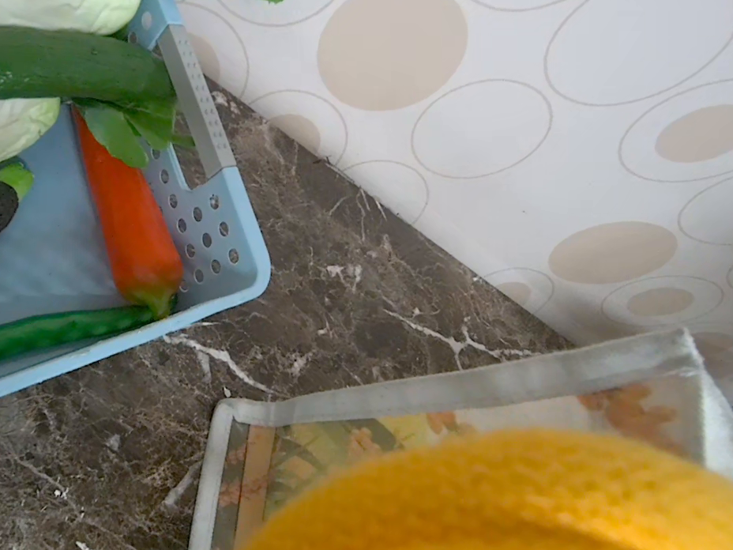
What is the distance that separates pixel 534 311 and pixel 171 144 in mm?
543

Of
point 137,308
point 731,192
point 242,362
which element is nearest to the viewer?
point 137,308

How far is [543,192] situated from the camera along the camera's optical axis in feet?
1.82

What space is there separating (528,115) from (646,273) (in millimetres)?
262

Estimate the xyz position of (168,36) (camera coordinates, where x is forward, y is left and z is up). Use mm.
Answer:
(269, 105, 120)

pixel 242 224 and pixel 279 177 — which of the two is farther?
pixel 279 177

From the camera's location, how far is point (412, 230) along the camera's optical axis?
0.55 meters

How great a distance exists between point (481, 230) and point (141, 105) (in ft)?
1.33

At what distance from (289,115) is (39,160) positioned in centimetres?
23.5

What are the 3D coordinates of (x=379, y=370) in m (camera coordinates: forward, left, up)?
(0.454, -0.006, -0.073)

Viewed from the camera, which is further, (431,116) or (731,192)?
(731,192)

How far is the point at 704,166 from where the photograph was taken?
0.53 meters

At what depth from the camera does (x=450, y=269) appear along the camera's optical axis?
585 mm

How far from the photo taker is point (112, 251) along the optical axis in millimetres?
261

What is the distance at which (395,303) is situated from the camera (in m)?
0.50

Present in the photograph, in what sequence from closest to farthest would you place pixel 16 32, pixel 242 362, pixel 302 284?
pixel 16 32
pixel 242 362
pixel 302 284

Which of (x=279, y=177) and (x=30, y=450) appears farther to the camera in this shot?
(x=279, y=177)

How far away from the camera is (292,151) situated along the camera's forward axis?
449 mm

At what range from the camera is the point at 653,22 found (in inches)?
16.37

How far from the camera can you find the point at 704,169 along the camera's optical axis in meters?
0.53

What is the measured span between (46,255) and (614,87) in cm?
41.5

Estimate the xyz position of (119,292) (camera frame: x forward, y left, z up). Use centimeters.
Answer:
(26.9, 13.5, -0.9)

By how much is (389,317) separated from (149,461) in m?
0.26
